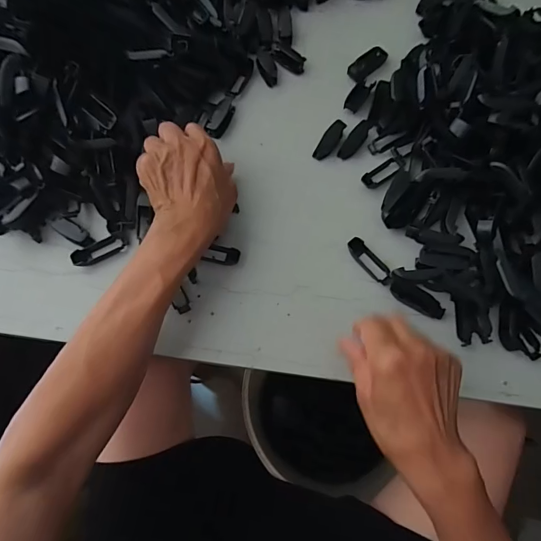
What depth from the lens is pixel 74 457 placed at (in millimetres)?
272

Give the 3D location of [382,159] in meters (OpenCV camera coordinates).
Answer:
(0.125, -0.123, 0.432)

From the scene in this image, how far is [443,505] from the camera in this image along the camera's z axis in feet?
0.800

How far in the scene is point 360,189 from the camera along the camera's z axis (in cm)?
41.7

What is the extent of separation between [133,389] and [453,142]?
1.264ft

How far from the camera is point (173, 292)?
1.087ft

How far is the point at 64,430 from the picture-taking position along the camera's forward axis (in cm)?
26.6

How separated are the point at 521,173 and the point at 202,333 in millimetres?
352

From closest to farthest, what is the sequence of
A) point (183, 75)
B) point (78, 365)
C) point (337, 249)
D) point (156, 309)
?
point (78, 365) → point (156, 309) → point (337, 249) → point (183, 75)

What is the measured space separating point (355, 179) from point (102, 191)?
0.263 metres

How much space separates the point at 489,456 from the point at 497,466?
1.2 centimetres

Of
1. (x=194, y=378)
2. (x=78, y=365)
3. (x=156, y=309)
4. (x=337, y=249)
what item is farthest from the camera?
(x=194, y=378)

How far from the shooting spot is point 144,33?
17.79 inches

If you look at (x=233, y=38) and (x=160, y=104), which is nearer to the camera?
(x=160, y=104)

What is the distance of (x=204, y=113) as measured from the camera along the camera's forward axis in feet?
1.514

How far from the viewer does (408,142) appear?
17.05 inches

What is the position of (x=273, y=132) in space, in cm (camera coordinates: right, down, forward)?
(0.3, -15.9, 45.9)

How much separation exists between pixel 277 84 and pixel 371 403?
1.284ft

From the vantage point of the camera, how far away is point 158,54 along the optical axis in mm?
431

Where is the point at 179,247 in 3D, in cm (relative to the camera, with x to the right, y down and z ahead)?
(-7.6, -1.8, 32.6)

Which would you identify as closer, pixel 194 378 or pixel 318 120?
pixel 318 120

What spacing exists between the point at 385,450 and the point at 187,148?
29.7 cm

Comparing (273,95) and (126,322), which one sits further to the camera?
(273,95)
